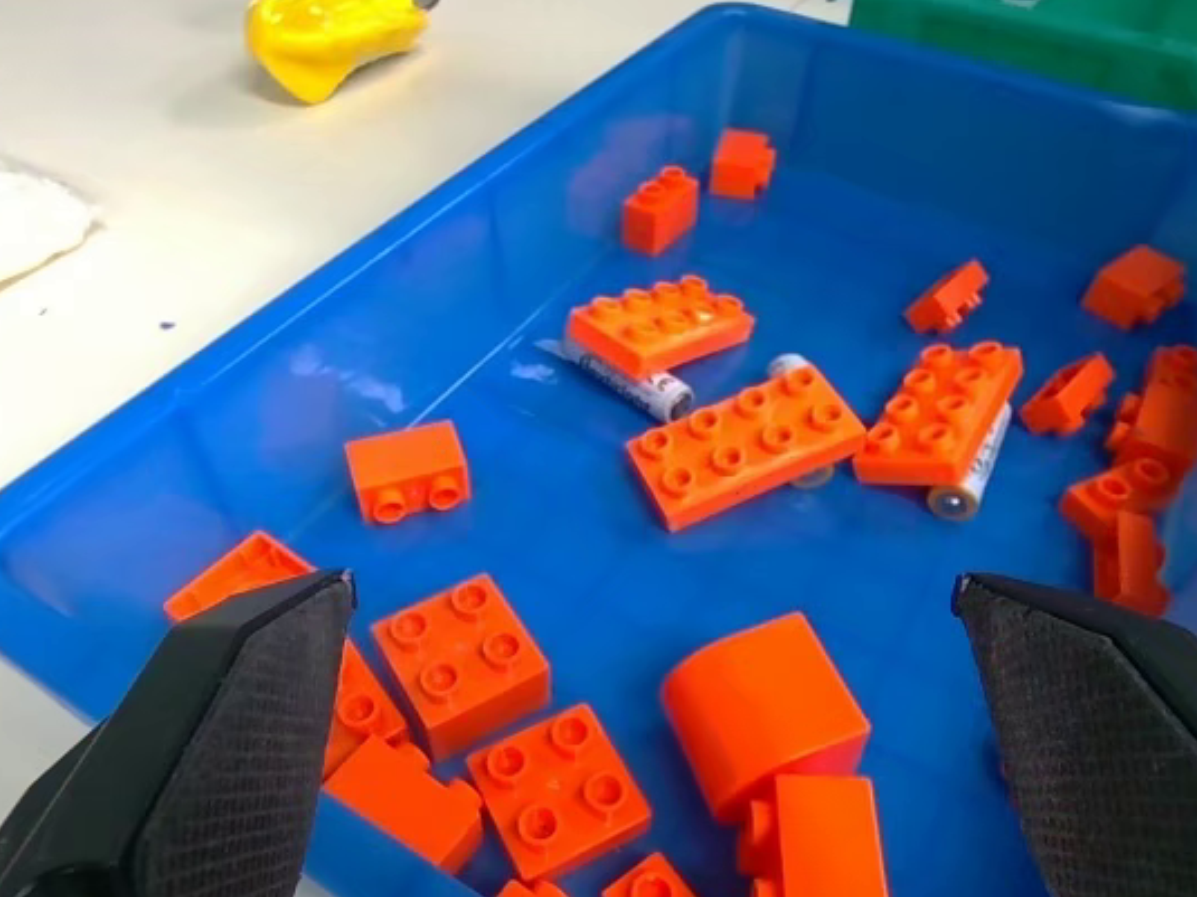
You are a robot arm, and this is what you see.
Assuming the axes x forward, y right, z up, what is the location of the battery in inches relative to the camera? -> [10.4, 1.1, 1.7]
